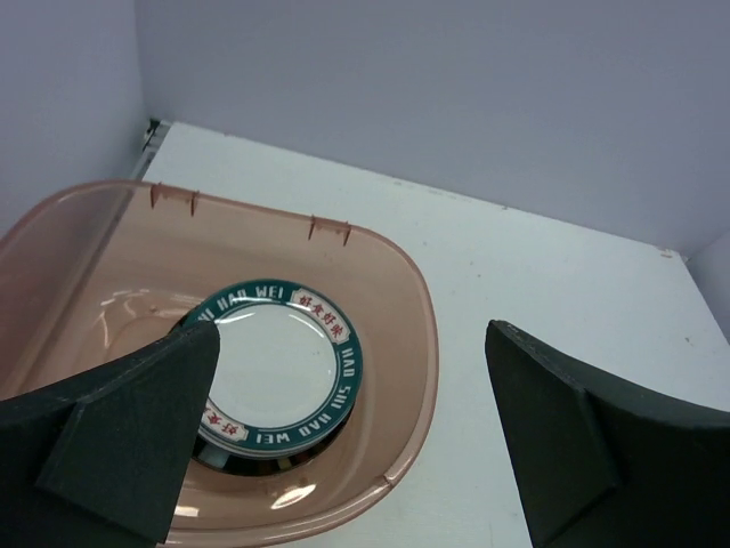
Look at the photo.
Q1. Need depth of point (90, 425) from the camera. I need it in cm. Reply in plain English.
A1. Looks like 8.2 cm.

Q2. Work out how far point (310, 139) is from the camera's viewpoint. I need it in cm. Reply in plain English.
A2. Roughly 80.5 cm.

Q3. I'm checking: point (654, 103) further than 140 cm from the camera?
A3. no

Q4. Is point (649, 109) nearer to the camera than point (403, 458), or the other way round? Reply in plain English.
A4. The closer one is point (403, 458).

Q5. what's the real distance point (403, 458) to point (19, 401)
I need it in cm. Reply in plain English.
A5. Around 33.2 cm, point to point.

Q6. Along the viewing direction, how far away is point (229, 57) in cm? Reply in plain English.
A6. The depth is 69.2 cm.

Q7. From this vantage point, how far off is point (19, 401) in cm? Reply in plain English.
A7. Roughly 8.0 cm from the viewpoint.

